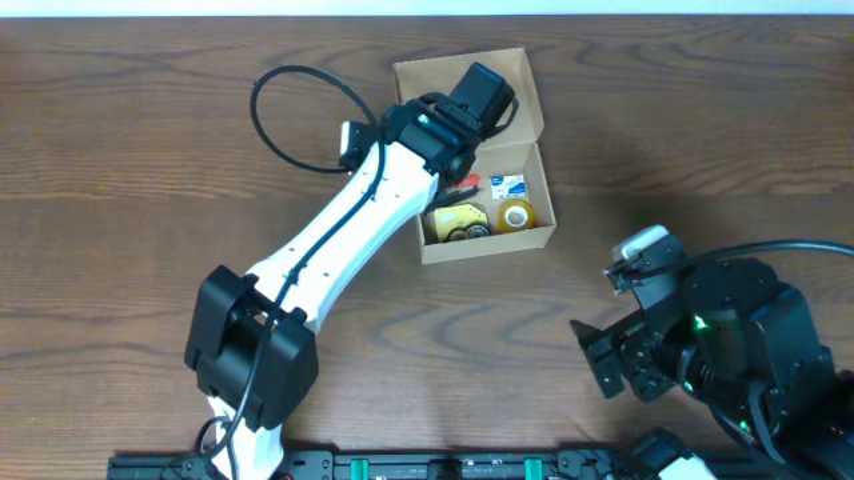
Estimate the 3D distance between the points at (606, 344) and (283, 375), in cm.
26.1
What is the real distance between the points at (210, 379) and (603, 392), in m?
0.33
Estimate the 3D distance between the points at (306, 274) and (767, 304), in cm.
31.0
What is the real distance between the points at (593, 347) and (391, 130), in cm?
25.2
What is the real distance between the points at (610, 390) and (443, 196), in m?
0.31
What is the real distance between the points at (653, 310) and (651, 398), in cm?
7.4
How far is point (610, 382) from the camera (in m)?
0.52
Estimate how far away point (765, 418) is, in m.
0.40
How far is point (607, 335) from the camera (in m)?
0.50
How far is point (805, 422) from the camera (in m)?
0.37
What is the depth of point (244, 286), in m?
0.45
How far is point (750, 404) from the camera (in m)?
0.40
